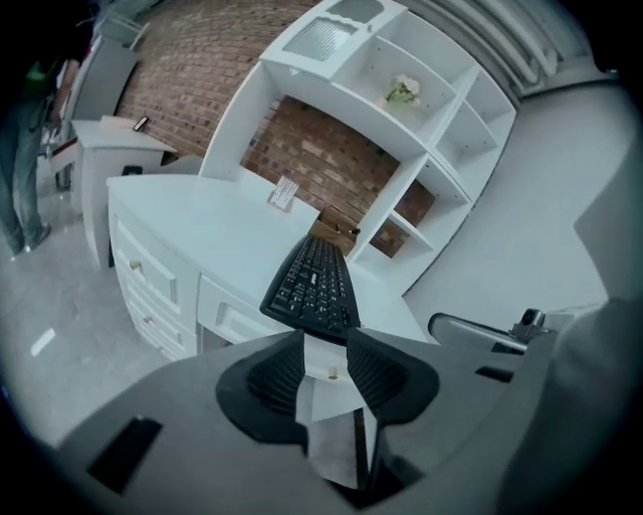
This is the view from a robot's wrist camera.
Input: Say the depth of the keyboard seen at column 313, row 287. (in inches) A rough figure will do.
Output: 8
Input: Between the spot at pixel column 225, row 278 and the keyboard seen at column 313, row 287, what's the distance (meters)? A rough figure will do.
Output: 0.14
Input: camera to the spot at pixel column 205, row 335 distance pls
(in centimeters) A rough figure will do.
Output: 30
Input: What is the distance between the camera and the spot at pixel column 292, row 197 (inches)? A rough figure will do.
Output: 28
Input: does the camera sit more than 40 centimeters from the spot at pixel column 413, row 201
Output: Yes
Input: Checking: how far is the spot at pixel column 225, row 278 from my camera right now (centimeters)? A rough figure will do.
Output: 21
